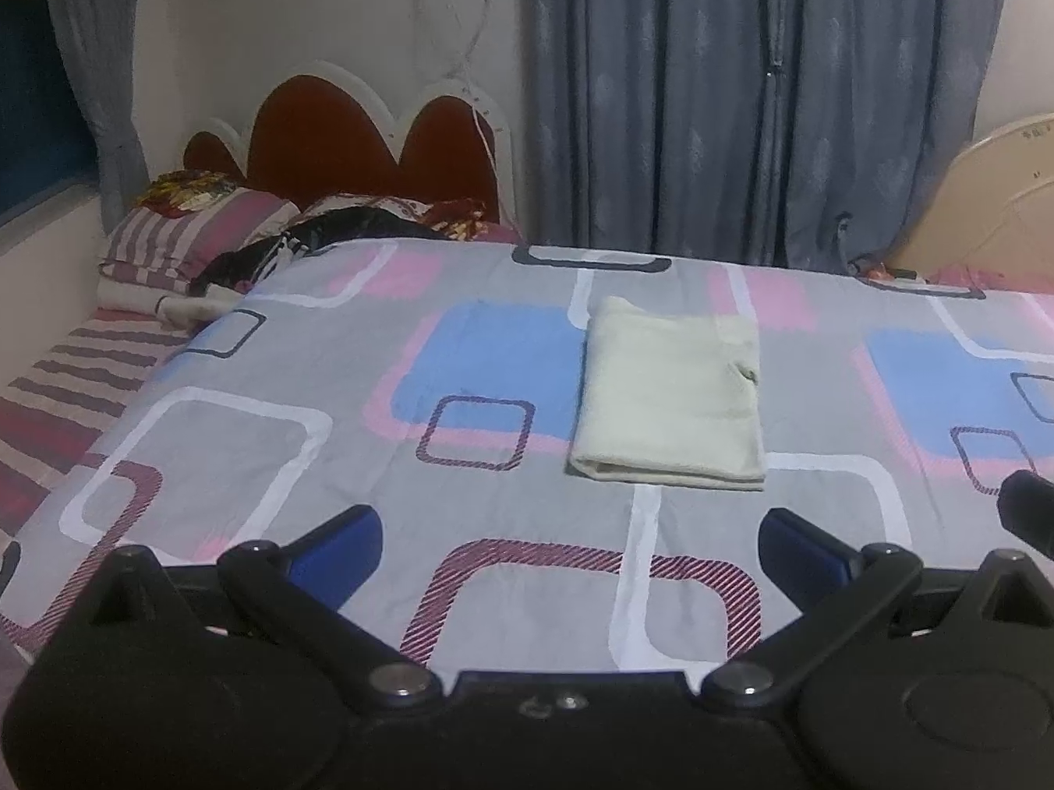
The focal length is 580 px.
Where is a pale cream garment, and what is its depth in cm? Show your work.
Pixel: (671, 386)
Edges: (582, 384), (757, 391)
Apparent span = sqrt((757 - 582)**2 + (391 - 384)**2) = 175 px
Actual span ~ 18.7 cm
Depth = focal length * actual span / apparent span = 580 * 18.7 / 175 = 62.0 cm
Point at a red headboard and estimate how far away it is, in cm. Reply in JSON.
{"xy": [354, 143], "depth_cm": 170.4}
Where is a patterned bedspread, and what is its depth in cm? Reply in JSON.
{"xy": [291, 424], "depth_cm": 55.7}
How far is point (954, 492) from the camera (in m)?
0.465
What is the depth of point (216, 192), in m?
1.522
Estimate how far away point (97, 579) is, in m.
0.068
